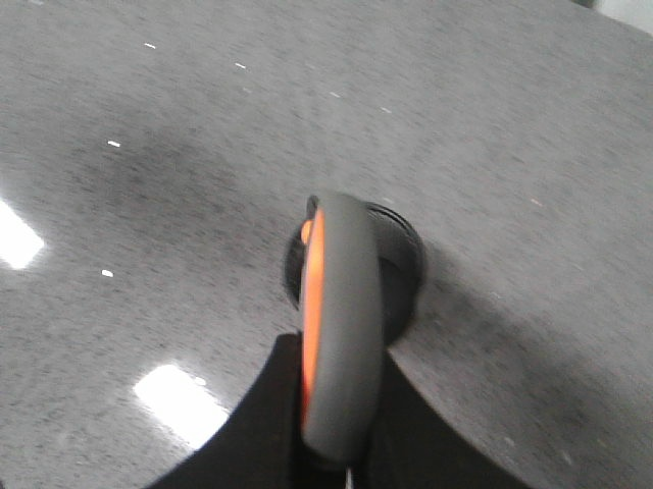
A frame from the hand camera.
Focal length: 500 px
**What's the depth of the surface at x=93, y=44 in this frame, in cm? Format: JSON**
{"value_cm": 55.0}

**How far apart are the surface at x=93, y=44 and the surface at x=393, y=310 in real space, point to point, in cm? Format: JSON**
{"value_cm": 44.8}

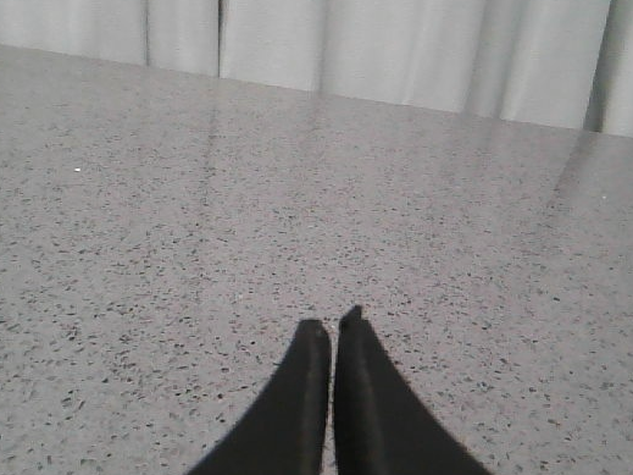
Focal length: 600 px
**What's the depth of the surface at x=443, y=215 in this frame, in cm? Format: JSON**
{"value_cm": 39.5}

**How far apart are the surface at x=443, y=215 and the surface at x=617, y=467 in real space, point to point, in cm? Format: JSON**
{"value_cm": 19.9}

